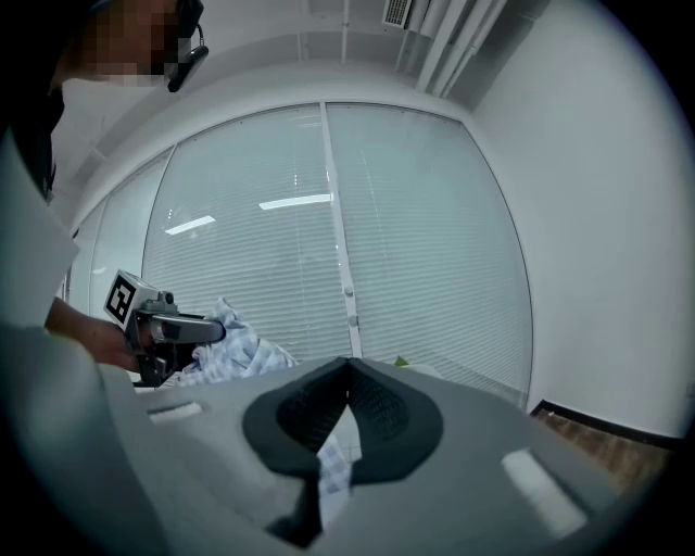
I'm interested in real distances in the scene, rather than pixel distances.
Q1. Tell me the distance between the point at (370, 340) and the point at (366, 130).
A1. 1092 mm

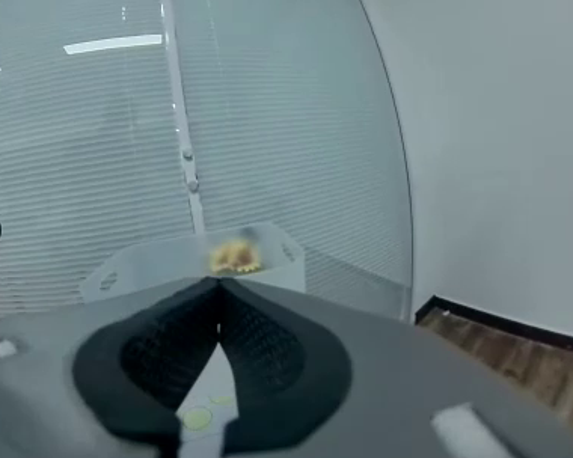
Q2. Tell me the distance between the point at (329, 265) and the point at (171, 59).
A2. 1020 mm

